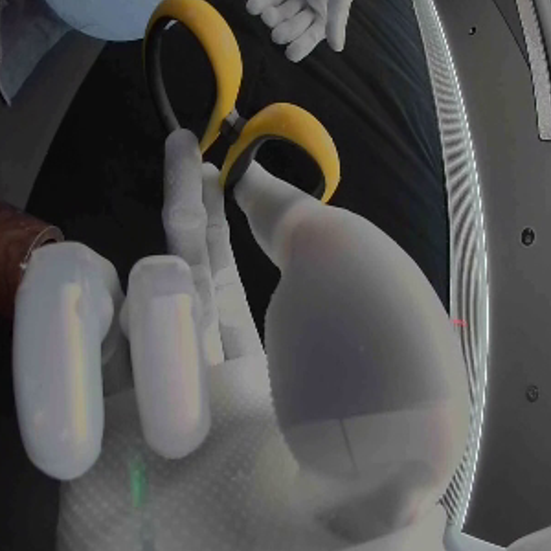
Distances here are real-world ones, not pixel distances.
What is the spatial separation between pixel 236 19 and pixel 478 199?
156.6 cm

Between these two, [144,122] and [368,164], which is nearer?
[144,122]

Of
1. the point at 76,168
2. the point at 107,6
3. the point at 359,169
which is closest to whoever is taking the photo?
the point at 107,6

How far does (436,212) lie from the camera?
130.9 centimetres

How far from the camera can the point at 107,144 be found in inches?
20.91

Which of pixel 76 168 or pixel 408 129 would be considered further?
pixel 408 129

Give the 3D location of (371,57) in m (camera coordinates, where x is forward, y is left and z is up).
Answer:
(1.143, -0.573, 0.998)

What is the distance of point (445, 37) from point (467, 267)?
5.071ft

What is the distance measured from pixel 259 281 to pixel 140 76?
62.4 centimetres

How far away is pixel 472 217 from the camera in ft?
4.066

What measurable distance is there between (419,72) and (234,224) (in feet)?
5.859

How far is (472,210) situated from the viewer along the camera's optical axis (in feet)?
4.073

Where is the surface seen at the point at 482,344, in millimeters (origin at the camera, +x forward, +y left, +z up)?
(1135, -1191, -351)

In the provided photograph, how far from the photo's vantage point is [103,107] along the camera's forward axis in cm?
52.5

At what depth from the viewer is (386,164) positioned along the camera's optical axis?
3.604 ft

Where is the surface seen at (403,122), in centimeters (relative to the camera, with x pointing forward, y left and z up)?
(121.4, -75.5, 69.9)

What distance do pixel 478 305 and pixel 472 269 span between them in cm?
18.1

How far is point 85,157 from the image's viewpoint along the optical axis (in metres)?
0.502

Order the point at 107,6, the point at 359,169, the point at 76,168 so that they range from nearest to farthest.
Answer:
the point at 107,6 → the point at 76,168 → the point at 359,169

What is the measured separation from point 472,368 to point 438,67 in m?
1.789

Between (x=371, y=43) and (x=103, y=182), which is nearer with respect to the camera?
(x=103, y=182)

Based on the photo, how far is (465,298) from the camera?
4.119 feet

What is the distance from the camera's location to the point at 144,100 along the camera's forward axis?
1.902 ft
